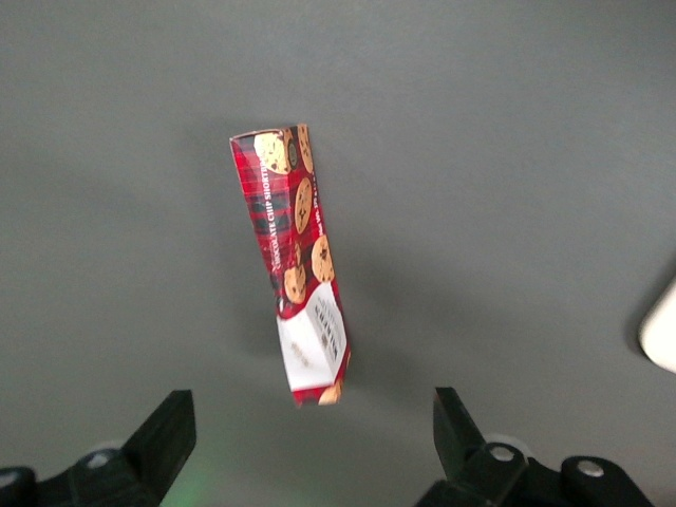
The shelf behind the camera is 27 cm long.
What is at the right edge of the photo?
It is a smooth white object with a rounded corner, only partly in view.
Give me the direct distance from the point @ x=508, y=158 to the box @ x=294, y=260.
approximately 211 millimetres
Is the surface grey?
Yes, it is grey.
Where along the depth axis is the point @ x=508, y=158, counting from the camera?
approximately 366 millimetres
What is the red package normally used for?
It is used to hold and protect cookies until they are eaten.
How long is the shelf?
27 cm
